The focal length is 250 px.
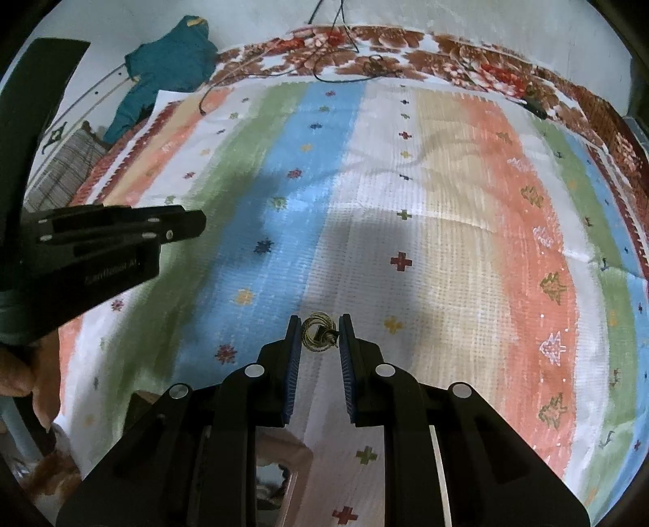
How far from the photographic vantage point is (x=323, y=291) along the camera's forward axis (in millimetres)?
227

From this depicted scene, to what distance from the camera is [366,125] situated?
13.58 inches

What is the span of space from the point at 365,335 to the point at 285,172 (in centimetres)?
22.9

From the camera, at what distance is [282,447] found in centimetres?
16.4

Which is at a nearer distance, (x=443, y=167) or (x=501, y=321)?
(x=501, y=321)

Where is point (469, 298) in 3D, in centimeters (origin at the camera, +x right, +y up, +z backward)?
(13.4, -3.1, -20.1)

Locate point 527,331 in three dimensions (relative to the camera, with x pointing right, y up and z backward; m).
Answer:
(0.197, -0.065, -0.177)

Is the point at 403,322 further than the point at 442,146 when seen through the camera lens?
No

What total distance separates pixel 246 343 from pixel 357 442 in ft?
0.43

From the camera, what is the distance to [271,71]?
1.717 ft

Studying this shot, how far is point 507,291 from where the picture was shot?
7.79 inches

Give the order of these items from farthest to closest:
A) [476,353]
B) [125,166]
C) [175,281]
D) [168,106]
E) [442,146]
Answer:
1. [168,106]
2. [125,166]
3. [442,146]
4. [175,281]
5. [476,353]

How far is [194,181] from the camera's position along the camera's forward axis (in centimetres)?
33.5

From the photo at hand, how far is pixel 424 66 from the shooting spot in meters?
0.45

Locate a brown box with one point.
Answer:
[284, 466]

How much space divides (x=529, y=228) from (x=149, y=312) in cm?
46.1

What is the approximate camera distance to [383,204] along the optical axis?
0.26 metres

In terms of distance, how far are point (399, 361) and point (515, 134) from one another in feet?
1.50
